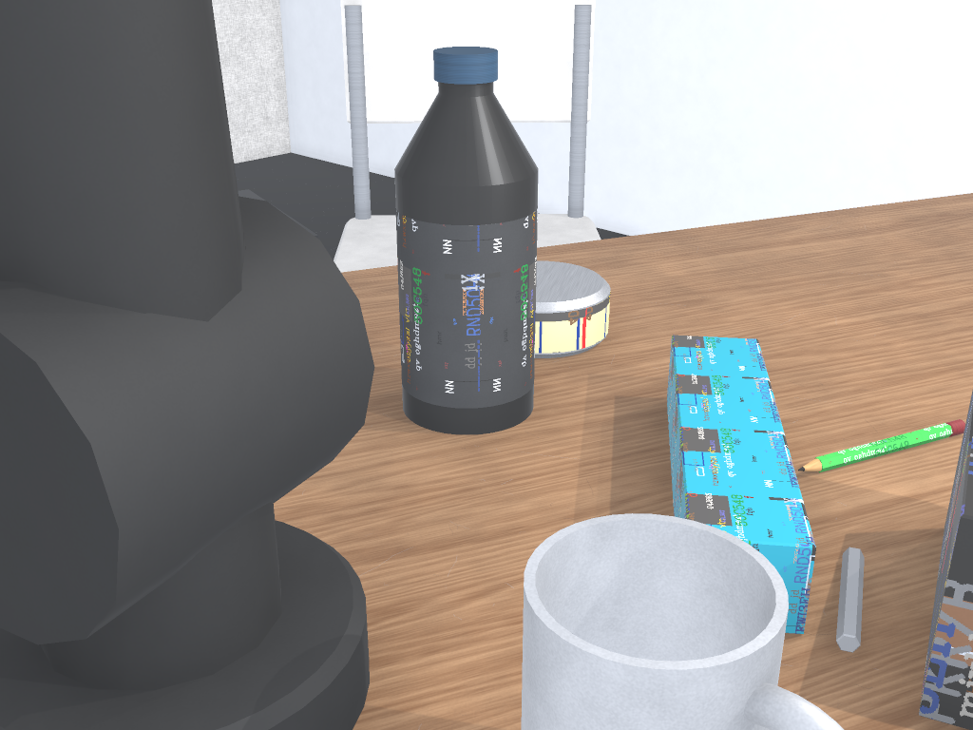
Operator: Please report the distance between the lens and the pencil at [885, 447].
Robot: 0.509 m
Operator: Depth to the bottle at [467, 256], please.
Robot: 0.494 m
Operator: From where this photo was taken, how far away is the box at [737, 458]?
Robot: 0.430 m
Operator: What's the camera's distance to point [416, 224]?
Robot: 0.497 m
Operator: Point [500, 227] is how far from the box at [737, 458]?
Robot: 0.154 m
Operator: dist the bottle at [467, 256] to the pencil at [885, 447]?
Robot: 0.221 m
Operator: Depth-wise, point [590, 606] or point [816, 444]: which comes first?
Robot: point [590, 606]
